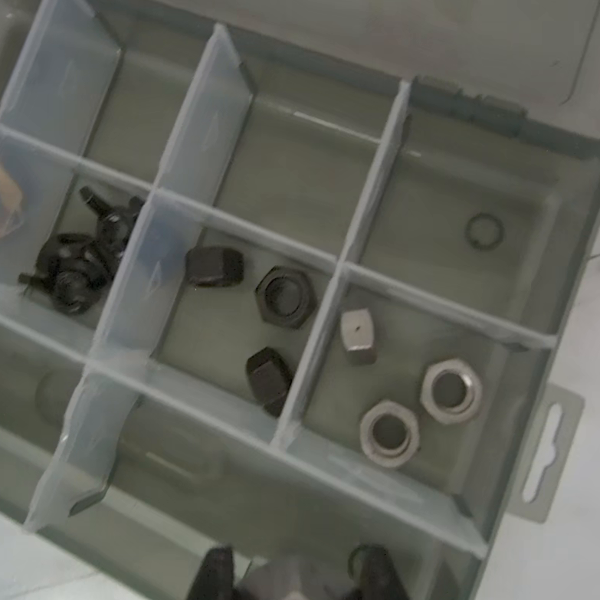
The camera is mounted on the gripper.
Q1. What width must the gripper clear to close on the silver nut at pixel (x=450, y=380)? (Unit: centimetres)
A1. approx. 2.4 cm

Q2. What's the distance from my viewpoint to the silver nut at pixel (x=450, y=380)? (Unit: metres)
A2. approx. 0.214 m

